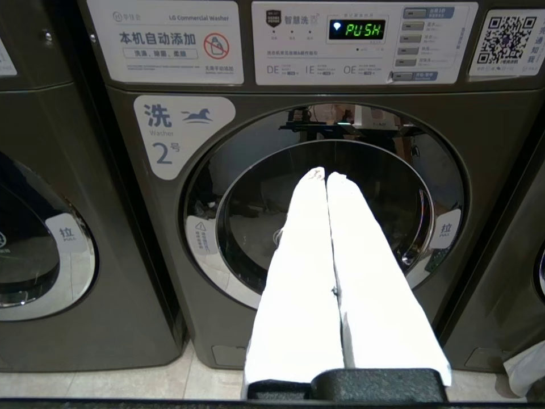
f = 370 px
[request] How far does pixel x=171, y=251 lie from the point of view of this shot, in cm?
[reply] Depth: 77.4 centimeters.
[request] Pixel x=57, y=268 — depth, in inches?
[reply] Depth: 31.9 inches.
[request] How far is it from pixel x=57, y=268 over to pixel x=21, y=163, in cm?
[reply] My estimate is 27.3 centimeters.
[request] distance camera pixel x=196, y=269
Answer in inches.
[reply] I'd estimate 31.2 inches.
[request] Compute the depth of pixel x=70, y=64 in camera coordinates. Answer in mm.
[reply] Estimated at 553 millimeters.
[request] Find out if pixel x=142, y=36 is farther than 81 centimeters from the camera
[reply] No
